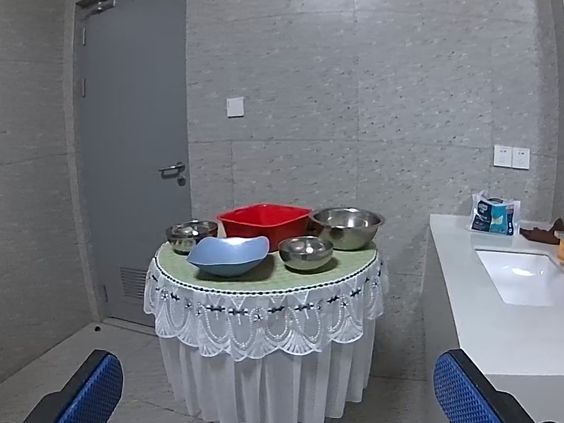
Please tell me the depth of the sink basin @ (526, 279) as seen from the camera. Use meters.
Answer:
~1.120 meters
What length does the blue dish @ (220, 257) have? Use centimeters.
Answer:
~17.1 centimeters
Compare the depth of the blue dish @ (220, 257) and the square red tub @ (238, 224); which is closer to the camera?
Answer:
the blue dish
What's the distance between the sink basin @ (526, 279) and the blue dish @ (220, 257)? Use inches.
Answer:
~41.6 inches
